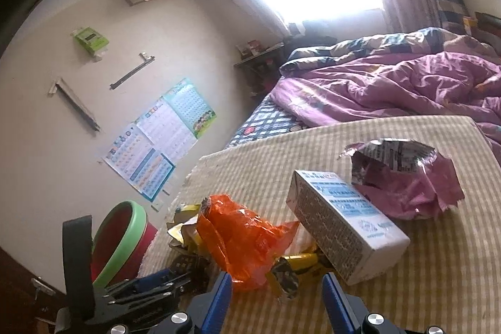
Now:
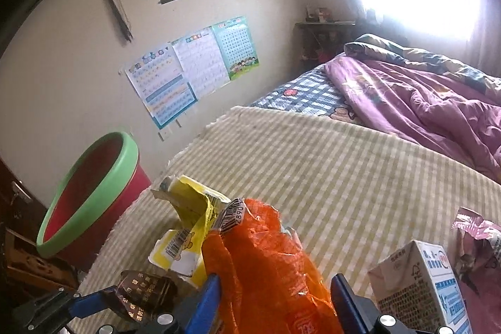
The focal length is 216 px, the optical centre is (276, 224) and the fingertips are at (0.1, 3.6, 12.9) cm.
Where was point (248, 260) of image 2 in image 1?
[221, 222]
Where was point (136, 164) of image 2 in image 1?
[146, 220]
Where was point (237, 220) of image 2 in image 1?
[209, 206]
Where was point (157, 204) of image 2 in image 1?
[168, 235]
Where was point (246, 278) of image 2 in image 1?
[224, 233]
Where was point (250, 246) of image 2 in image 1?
[219, 214]
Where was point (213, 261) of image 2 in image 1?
[204, 231]
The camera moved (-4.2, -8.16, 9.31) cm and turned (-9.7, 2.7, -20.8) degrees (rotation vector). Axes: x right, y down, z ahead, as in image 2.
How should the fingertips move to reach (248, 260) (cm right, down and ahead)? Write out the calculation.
In image 1: (221, 222)
Lens distortion: small
Corrected for the turn = (221, 222) rotated by (9.7, -2.7, 20.8) degrees = (220, 163)
Parallax in y = 163 − 260 = -97 px
Pixels from centre = 163 − 224 = -61 px
Depth = (focal length × move down − pixels from centre × move ahead) ÷ parallax = (216 × (-8.16) − (-61) × 9.31) ÷ (-97) = (-1762.56 − (-567.91)) ÷ (-97) = -1194.65 ÷ (-97) = 12.3 cm
Right of the camera = (x − centre x) × depth ÷ focal length = (248 − 276) × 12.3 ÷ 216 = -1.6 cm
Down from the camera = (y − centre y) × depth ÷ focal length = (260 − 224) × 12.3 ÷ 216 = 2.1 cm
From the fingertips = (right, down, depth) − fingertips = (-1.6, 2.1, 12.3) − (0.1, 3.6, 12.9) = (-1.7, -1.5, -0.6) cm
Between the fingers? maybe
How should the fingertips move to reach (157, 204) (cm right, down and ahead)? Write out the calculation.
In image 1: (168, 235)
Lens distortion: large, but it has little effect on this depth
Corrected for the turn = (168, 235) rotated by (9.7, -2.7, 20.8) degrees = (163, 156)
Parallax in y = 156 − 204 = -48 px
Pixels from centre = 156 − 224 = -68 px
Depth = (focal length × move down − pixels from centre × move ahead) ÷ parallax = (216 × (-8.16) − (-68) × 9.31) ÷ (-48) = (-1762.56 − (-633.08)) ÷ (-48) = -1129.48 ÷ (-48) = 23.5 cm
Right of the camera ≈ -14.6 cm
Down from the camera ≈ -2.5 cm
From the fingertips = (right, down, depth) − fingertips = (-14.6, -2.5, 23.5) − (0.1, 3.6, 12.9) = (-14.7, -6.1, 10.6) cm
Between the fingers? no
